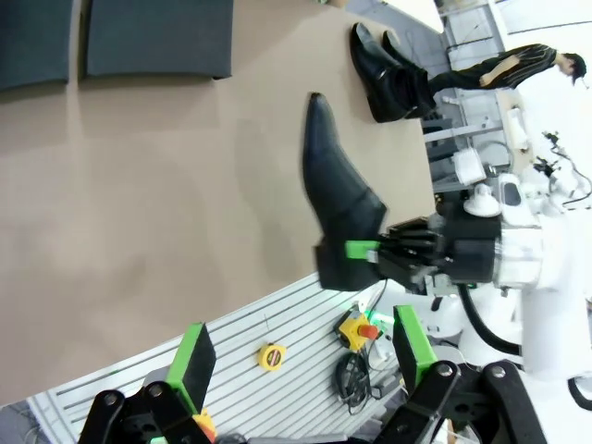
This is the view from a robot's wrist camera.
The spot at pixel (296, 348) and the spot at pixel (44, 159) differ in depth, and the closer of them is the spot at pixel (44, 159).
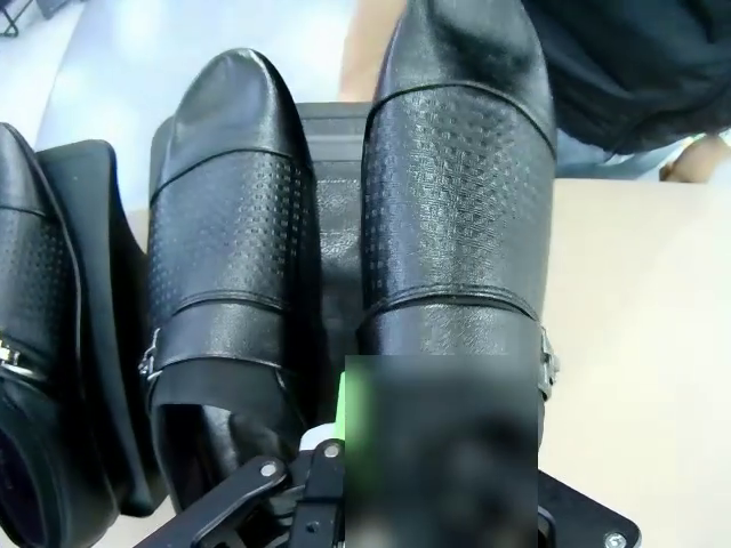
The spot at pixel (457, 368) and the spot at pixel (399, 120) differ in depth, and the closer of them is the spot at pixel (457, 368).
